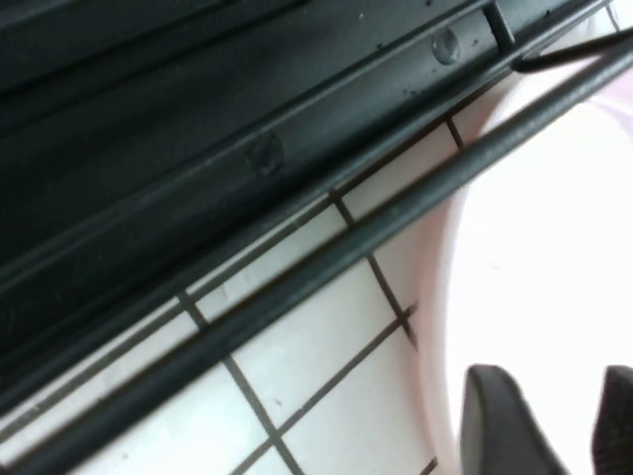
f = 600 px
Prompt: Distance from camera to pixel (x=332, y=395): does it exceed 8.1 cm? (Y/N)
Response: Y

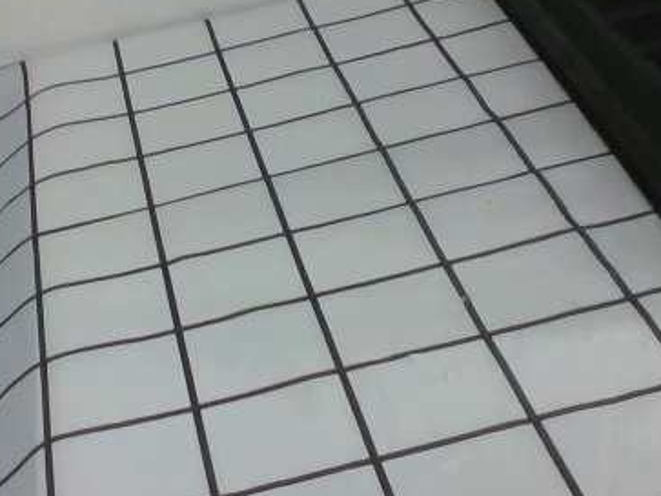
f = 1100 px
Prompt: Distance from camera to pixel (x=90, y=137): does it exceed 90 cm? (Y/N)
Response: N

